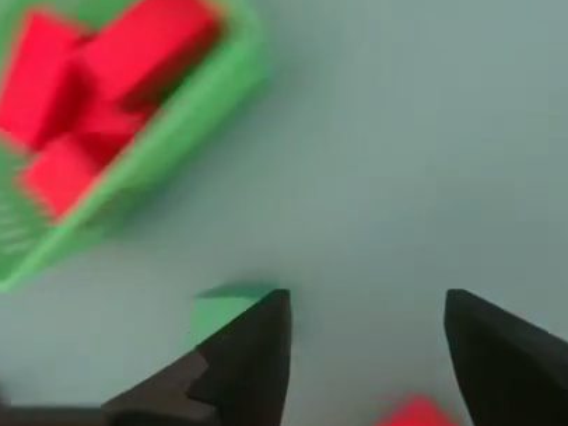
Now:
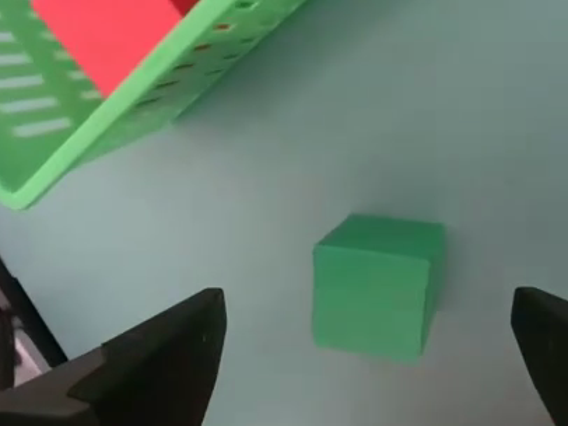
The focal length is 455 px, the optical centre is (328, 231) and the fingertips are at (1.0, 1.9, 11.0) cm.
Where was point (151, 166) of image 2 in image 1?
[91, 269]
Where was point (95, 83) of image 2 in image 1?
[53, 218]
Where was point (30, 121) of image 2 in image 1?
[13, 242]
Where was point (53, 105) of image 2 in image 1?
[27, 232]
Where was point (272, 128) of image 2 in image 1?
[169, 236]
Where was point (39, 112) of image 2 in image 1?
[19, 237]
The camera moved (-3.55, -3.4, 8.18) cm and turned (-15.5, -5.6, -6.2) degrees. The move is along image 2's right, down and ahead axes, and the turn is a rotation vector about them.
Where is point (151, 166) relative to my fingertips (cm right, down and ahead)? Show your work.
Same point in image 1: (91, 269)
Lens distortion: small
Without the rotation = (91, 269) rotated by (15.5, 5.6, 6.2) degrees = (145, 123)
Parallax in y = 123 - 166 = -43 px
Pixels from centre = 123 - 231 = -108 px
Depth = (focal length * move down - pixels from centre * move ahead) / parallax = (455 * (-3.4) - (-108) * 8.18) / (-43) = (-1547 - (-883.44)) / (-43) = -663.56 / (-43) = 15.4 cm
Right of the camera = (x - centre x) * depth / focal length = (151 - 328) * 15.4 / 455 = -6.0 cm
Down from the camera = (y - centre y) * depth / focal length = (166 - 231) * 15.4 / 455 = -2.2 cm
Offset = (right, down, depth) - fingertips = (-6.0, -2.2, 15.4) - (1.0, 1.9, 11.0) = (-7.0, -4.1, 4.4) cm
Would the fingertips close on that exact spot? no
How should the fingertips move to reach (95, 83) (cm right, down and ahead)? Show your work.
Same point in image 1: (53, 218)
Lens distortion: small, but there's too little parallax to triangulate reliably
Depth by eye ~ 10.5 cm
Right of the camera = (x - centre x) * depth / focal length = (95 - 328) * 10.5 / 455 = -5.4 cm
Down from the camera = (y - centre y) * depth / focal length = (83 - 231) * 10.5 / 455 = -3.4 cm
Offset = (right, down, depth) - fingertips = (-5.4, -3.4, 10.5) - (1.0, 1.9, 11.0) = (-6.4, -5.3, -0.5) cm
Would the fingertips close on that exact spot? no
